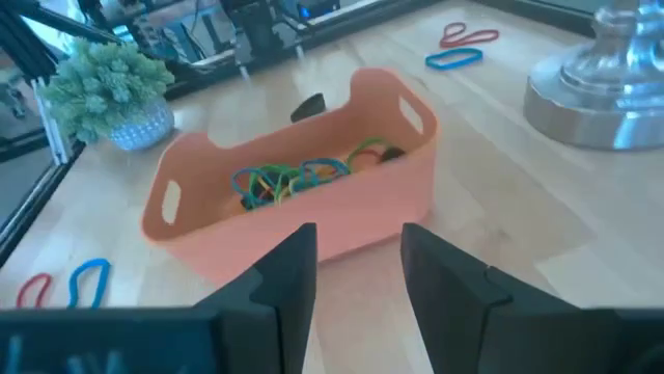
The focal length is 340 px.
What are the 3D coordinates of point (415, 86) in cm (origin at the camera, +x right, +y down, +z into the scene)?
(10.8, -12.8, 43.0)

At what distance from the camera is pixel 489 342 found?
0.060 m

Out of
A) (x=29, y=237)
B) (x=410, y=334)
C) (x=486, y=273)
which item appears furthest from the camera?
(x=29, y=237)

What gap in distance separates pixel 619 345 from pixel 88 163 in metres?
0.631

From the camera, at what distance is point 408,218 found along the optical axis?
24.4 centimetres

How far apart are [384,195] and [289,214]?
0.061m

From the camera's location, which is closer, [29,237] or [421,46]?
[29,237]

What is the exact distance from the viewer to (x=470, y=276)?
6.9 cm

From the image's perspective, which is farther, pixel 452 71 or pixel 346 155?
pixel 452 71

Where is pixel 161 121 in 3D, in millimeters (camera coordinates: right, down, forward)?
(-244, -95, 481)

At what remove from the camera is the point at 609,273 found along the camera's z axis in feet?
0.638

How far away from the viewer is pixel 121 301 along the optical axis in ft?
0.921

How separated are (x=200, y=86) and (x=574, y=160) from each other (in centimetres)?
59.6

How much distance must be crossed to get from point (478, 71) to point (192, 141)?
1.132ft

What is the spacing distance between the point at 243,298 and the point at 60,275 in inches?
14.67

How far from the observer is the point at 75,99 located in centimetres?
41.0

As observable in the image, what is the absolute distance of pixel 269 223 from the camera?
0.207m

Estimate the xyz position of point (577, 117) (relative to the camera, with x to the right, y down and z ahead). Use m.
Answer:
(0.194, -0.054, 0.262)

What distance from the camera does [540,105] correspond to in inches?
11.51

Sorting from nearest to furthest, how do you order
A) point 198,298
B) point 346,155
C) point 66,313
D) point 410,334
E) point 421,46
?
point 66,313
point 410,334
point 198,298
point 346,155
point 421,46

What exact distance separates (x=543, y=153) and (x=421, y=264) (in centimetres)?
25.1

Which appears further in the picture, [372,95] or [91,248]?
[91,248]

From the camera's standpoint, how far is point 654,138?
247 mm
